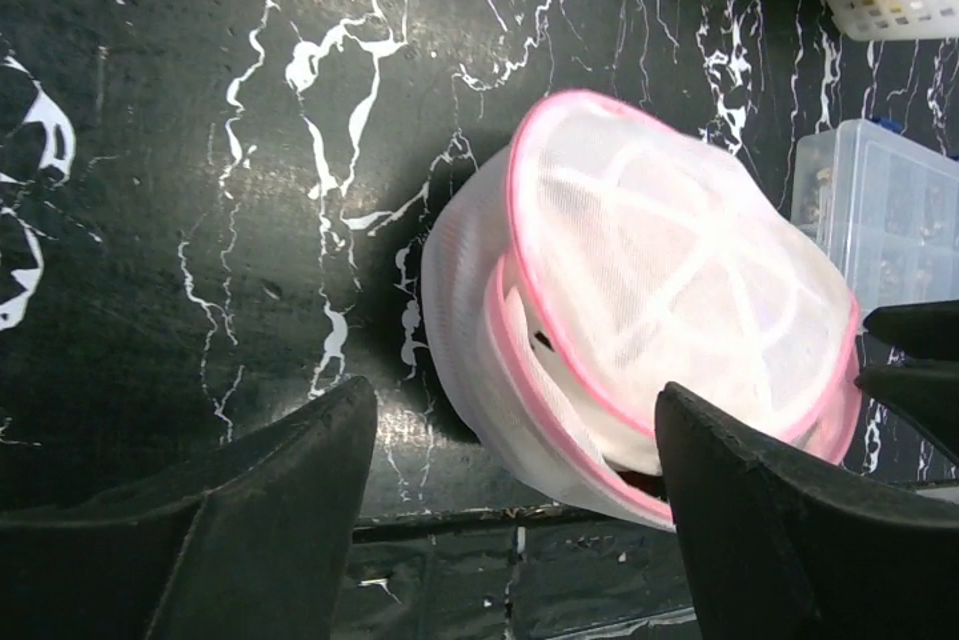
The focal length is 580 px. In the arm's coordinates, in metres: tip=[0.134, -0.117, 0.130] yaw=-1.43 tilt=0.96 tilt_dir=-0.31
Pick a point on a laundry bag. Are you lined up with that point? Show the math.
Laundry bag: at (621, 279)
Spot straight below the gripper: (370, 355)
Error right in the image ≈ 0.054 m
Error up in the image ≈ 0.032 m
Image right, in the arm's axes = (cos(yaw), sin(yaw)) = (cos(-1.43), sin(-1.43)) = (0.140, -0.990)
Image up, in the arm's axes = (-sin(yaw), cos(yaw)) = (0.990, 0.140)
Move = error right × image right + error up × image up = 0.054 × (0.140, -0.990) + 0.032 × (0.990, 0.140) = (0.039, -0.049) m
Goal = tip + move = (0.134, -0.117) + (0.039, -0.049) = (0.173, -0.166) m
Length of the move = √(0.039² + (-0.049)²) = 0.063 m
Lined up (within 0.02 m)? 0.063 ≥ 0.02, so no
